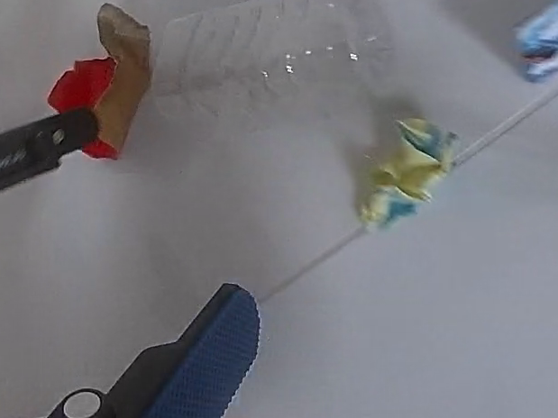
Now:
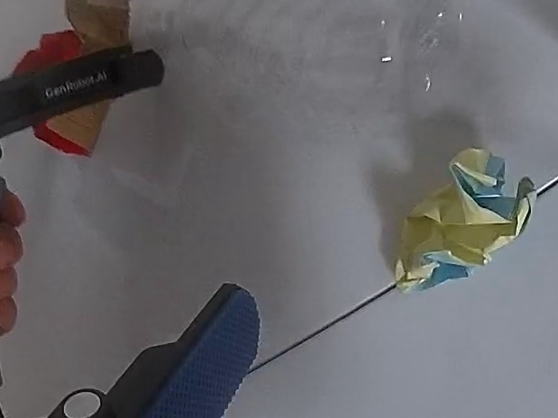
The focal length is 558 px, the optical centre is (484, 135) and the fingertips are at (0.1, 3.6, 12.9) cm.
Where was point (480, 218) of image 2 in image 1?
[417, 159]
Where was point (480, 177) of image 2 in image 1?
[419, 134]
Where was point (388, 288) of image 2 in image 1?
[356, 231]
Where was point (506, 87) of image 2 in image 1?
[440, 76]
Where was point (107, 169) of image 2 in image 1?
[130, 168]
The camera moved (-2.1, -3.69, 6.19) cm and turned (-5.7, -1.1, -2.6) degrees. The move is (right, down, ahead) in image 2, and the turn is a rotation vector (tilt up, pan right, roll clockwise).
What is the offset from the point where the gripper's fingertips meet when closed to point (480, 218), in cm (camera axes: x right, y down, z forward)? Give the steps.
Match in image 1: (417, 159)
Lens distortion: small
Corrected for the turn = (417, 159) rotated by (5.7, 1.1, 2.6) degrees = (428, 101)
Disparity in y = 101 − 218 = -117 px
Pixels from centre = 101 − 135 = -34 px
Depth = (focal length × move down − pixels from centre × move ahead) ÷ disparity = (558 × (-3.69) − (-34) × 6.19) ÷ (-117) = (-2059.02 − (-210.46)) ÷ (-117) = -1848.56 ÷ (-117) = 15.8 cm
Right of the camera = (x − centre x) × depth ÷ focal length = (480 − 484) × 15.8 ÷ 558 = -0.1 cm
Down from the camera = (y − centre y) × depth ÷ focal length = (218 − 135) × 15.8 ÷ 558 = 2.4 cm
From the fingertips = (right, down, depth) − fingertips = (-0.1, 2.4, 15.8) − (0.1, 3.6, 12.9) = (-0.2, -1.2, 2.9) cm
Between the fingers? no
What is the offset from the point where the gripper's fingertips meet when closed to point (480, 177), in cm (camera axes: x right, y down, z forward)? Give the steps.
Match in image 1: (419, 134)
Lens distortion: small
Corrected for the turn = (419, 134) rotated by (5.7, 1.1, 2.6) degrees = (431, 76)
Disparity in y = 76 − 177 = -101 px
Pixels from centre = 76 − 135 = -59 px
Depth = (focal length × move down − pixels from centre × move ahead) ÷ disparity = (558 × (-3.69) − (-59) × 6.19) ÷ (-101) = (-2059.02 − (-365.21)) ÷ (-101) = -1693.81 ÷ (-101) = 16.8 cm
Right of the camera = (x − centre x) × depth ÷ focal length = (480 − 484) × 16.8 ÷ 558 = -0.1 cm
Down from the camera = (y − centre y) × depth ÷ focal length = (177 − 135) × 16.8 ÷ 558 = 1.3 cm
From the fingertips = (right, down, depth) − fingertips = (-0.1, 1.3, 16.8) − (0.1, 3.6, 12.9) = (-0.2, -2.3, 3.9) cm
Between the fingers? no
